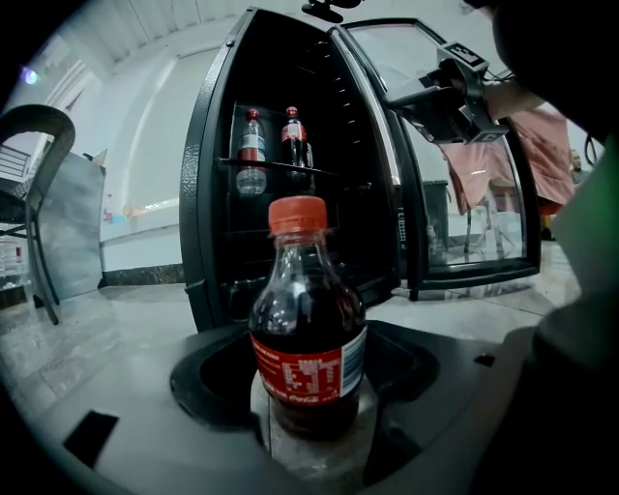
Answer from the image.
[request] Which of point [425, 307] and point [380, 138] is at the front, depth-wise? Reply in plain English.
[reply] Point [425, 307] is the nearer one.
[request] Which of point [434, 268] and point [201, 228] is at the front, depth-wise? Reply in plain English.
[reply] Point [201, 228] is the nearer one.
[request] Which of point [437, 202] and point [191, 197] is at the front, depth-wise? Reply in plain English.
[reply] Point [191, 197] is the nearer one.
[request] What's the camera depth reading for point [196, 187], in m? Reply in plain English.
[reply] 0.123m.
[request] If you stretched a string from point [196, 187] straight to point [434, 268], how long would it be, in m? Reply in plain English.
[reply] About 0.404m, straight-line.
